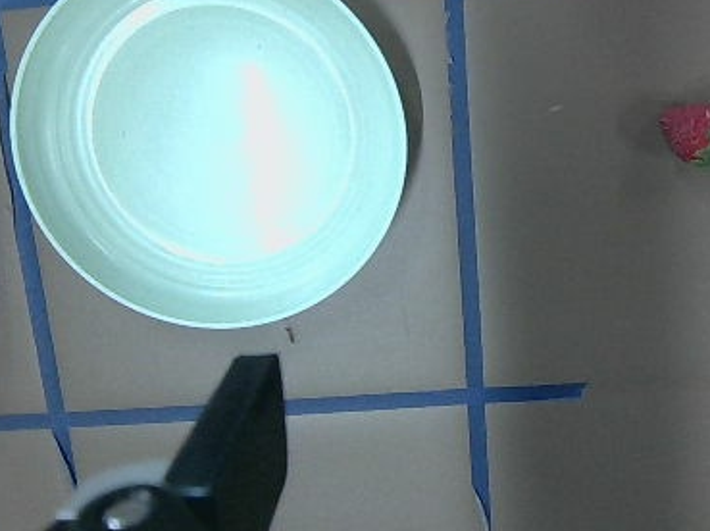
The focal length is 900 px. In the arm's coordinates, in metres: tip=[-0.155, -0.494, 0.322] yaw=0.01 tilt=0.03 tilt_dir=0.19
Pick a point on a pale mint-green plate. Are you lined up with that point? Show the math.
Pale mint-green plate: pixel (208, 133)
Going straight down, the gripper lands at: (502, 110)
Offset right in the image ~ -0.154 m
Offset up in the image ~ -0.008 m
Image right, in the arm's axes = (cos(yaw), sin(yaw)) = (cos(0.01), sin(0.01)) = (1.000, 0.010)
Image up, in the arm's axes = (-sin(yaw), cos(yaw)) = (-0.010, 1.000)
Move = offset right * image right + offset up * image up = -0.154 * (1.000, 0.010) + (-0.008) * (-0.010, 1.000) = (-0.154, -0.010) m
New position = tip + move = (-0.155, -0.494) + (-0.154, -0.010) = (-0.309, -0.504) m
Length of the move = sqrt((-0.154)**2 + (-0.010)**2) = 0.154 m
Lined up (within 0.02 m)? 0.154 >= 0.02, so no
